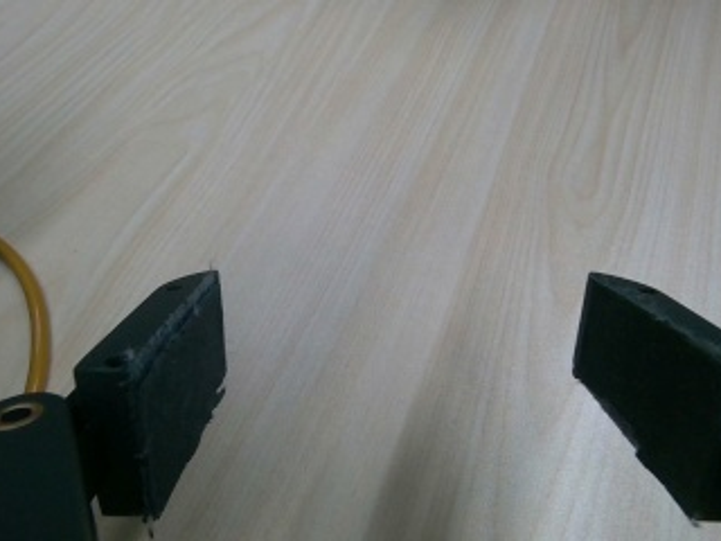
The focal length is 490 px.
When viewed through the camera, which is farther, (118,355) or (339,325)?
(339,325)

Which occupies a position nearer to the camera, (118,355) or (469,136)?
(118,355)

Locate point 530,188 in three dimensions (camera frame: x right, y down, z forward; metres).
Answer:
(0.068, -0.033, 0.195)

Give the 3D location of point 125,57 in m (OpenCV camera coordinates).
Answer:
(-0.117, -0.106, 0.241)

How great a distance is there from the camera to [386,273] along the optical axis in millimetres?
175

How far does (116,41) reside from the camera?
0.813ft

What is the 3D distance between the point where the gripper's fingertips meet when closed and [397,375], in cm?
4.9

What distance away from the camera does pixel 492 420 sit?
0.484ft

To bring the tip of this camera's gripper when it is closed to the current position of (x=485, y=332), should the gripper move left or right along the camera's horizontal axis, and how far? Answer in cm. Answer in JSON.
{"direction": "right", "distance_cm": 3.2}

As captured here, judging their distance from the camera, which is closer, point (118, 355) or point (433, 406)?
point (118, 355)

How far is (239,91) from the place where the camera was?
227 millimetres

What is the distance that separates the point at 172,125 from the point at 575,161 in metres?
0.174

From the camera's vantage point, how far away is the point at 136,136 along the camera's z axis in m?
0.212

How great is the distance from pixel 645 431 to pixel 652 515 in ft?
0.249

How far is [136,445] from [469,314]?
12.0 cm

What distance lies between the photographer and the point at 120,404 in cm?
6.6

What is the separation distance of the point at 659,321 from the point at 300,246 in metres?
0.127

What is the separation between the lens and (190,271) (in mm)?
176

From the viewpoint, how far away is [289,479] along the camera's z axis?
0.139 m

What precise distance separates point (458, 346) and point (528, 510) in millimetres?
51

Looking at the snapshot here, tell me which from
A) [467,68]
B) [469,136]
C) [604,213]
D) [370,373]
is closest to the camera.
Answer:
[370,373]

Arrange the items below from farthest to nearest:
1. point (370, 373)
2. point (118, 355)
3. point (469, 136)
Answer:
point (469, 136) > point (370, 373) > point (118, 355)

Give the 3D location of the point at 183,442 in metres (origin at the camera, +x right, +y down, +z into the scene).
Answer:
(-0.029, 0.028, 0.079)

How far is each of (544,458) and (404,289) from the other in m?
0.068

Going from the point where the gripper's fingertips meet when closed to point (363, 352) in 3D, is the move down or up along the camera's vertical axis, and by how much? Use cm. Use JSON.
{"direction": "down", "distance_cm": 1.9}

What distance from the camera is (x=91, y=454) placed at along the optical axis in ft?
0.221

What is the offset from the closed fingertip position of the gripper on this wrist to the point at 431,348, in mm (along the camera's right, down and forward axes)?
(14, 18, 46)
